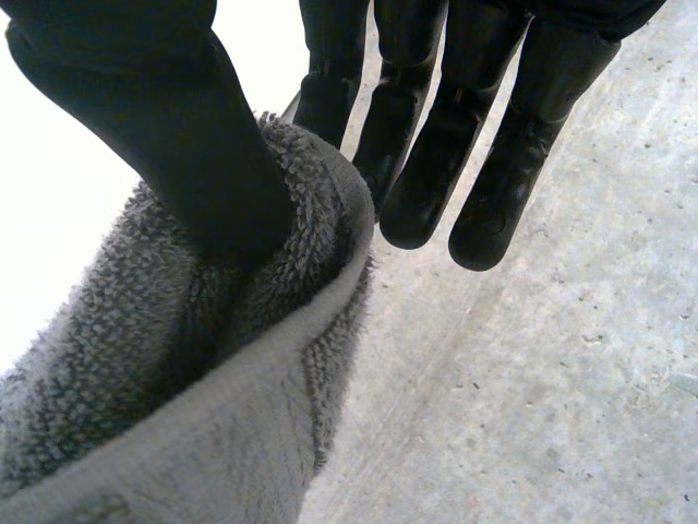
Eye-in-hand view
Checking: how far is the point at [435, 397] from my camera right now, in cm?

65.0 cm

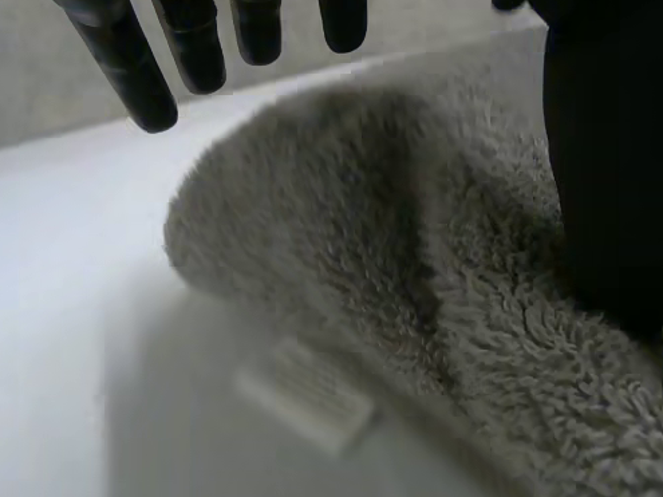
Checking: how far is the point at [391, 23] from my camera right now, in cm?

70.4 cm

